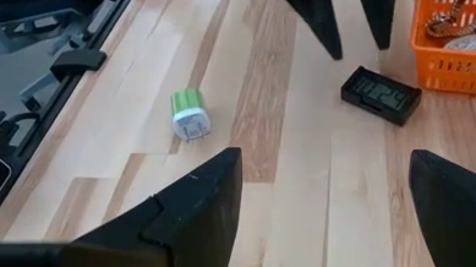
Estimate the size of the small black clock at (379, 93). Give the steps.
Real size ≈ 6.4 cm
Opposite edges: (348, 79), (413, 109)
Size in the image = √((413 - 348)² + (109 - 79)²) = 72 px
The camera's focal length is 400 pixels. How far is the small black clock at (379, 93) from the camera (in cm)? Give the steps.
Depth = focal length × real size / size in the image = 400 × 6.4 / 72 = 35.6 cm
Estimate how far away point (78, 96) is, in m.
0.413
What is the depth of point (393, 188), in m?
0.298
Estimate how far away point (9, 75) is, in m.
1.771
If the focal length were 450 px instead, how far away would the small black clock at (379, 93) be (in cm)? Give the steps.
Depth = focal length × real size / size in the image = 450 × 6.4 / 72 = 40.0 cm
